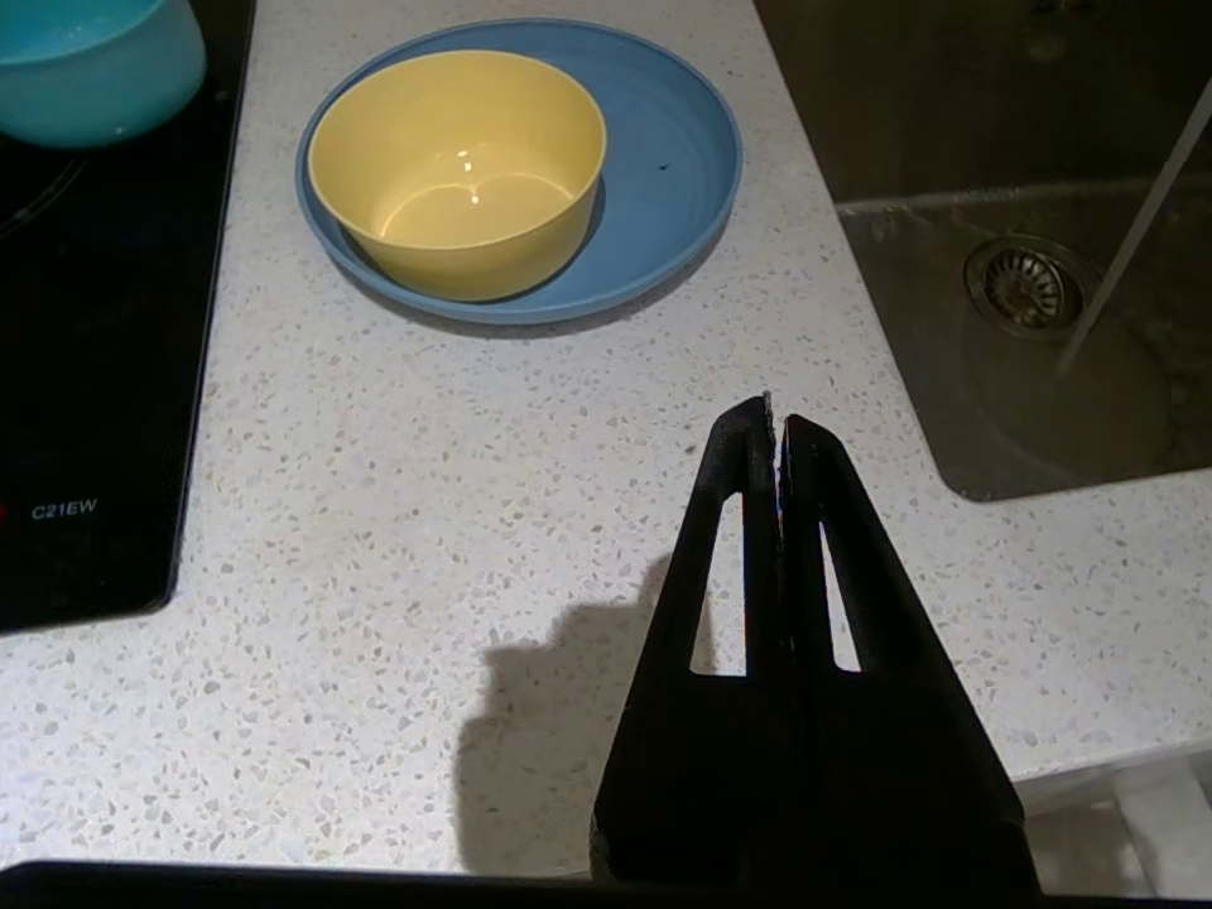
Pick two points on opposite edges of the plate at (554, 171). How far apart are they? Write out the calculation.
True size ≈ 18.4 cm
Edges: (297, 171), (740, 171)
Apparent size = 740 - 297 = 443 px
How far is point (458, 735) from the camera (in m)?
0.260
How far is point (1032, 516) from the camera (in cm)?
31.0
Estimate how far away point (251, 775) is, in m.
0.251
